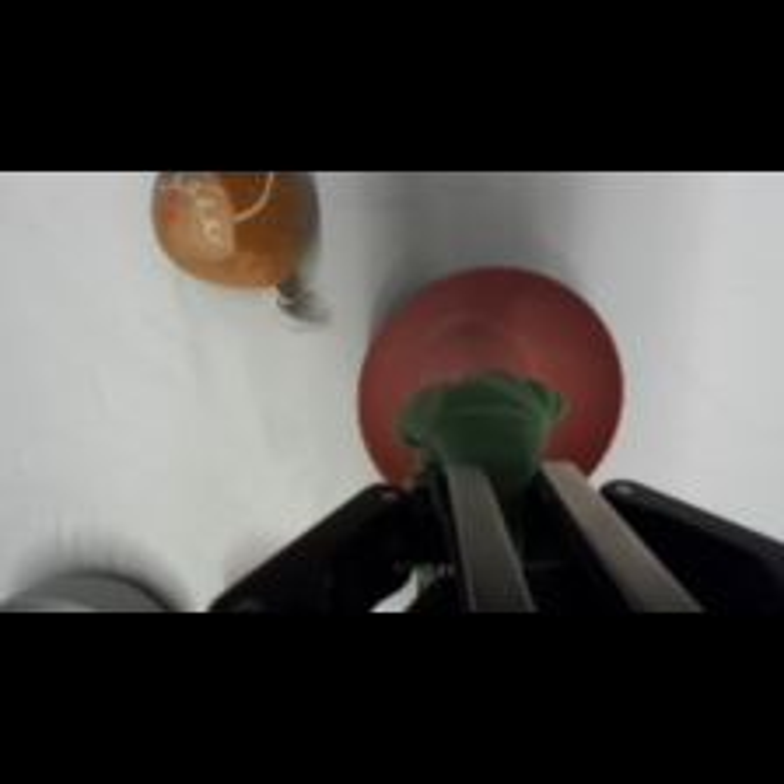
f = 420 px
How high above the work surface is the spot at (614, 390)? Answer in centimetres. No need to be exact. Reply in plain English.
Its height is 5 cm.
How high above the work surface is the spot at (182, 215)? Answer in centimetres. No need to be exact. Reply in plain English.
Its height is 8 cm.
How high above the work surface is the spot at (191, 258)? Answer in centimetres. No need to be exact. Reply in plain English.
Its height is 7 cm.
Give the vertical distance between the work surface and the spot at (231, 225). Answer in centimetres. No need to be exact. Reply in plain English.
Its height is 8 cm.
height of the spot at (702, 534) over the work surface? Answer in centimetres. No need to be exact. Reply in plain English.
Its height is 24 cm.
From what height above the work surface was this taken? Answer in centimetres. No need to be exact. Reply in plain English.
It's 33 cm up.
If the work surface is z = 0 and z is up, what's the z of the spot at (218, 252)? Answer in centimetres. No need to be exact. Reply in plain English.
It's 8 cm up.
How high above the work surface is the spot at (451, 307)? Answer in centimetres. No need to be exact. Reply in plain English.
Its height is 2 cm.
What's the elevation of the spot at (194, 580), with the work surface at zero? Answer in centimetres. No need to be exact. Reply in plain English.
It's 0 cm up.
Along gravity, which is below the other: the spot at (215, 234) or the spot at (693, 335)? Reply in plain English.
It's the spot at (693, 335).
